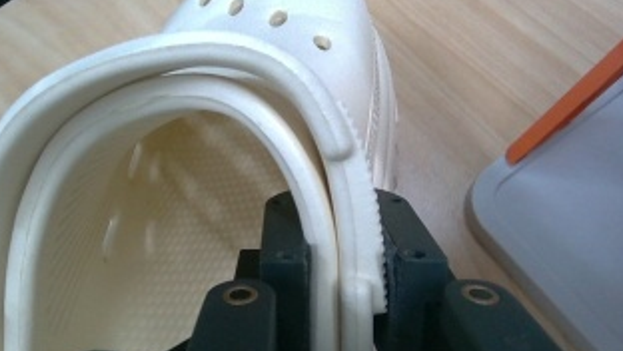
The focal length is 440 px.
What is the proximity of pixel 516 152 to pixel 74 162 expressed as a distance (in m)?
0.177

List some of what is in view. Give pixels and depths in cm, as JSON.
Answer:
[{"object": "clog", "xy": [170, 220], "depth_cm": 17.1}]

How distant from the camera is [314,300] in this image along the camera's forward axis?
82 millimetres

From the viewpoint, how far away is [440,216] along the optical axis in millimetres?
207

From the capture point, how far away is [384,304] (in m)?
0.080

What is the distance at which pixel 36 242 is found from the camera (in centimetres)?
10.2

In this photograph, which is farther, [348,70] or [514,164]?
[514,164]

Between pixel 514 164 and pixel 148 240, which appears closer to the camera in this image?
pixel 148 240

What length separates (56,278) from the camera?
0.114 metres

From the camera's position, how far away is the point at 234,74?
0.092m

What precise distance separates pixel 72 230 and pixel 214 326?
0.263ft

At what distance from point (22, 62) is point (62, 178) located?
226mm

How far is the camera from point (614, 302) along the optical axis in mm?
180

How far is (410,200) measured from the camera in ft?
0.693

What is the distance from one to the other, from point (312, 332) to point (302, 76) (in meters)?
0.050

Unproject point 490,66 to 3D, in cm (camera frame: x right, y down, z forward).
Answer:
(9.3, -5.6, 23.2)

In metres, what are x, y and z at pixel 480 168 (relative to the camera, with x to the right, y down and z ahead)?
(0.081, -0.003, 0.213)

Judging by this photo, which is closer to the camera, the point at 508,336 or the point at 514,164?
the point at 508,336
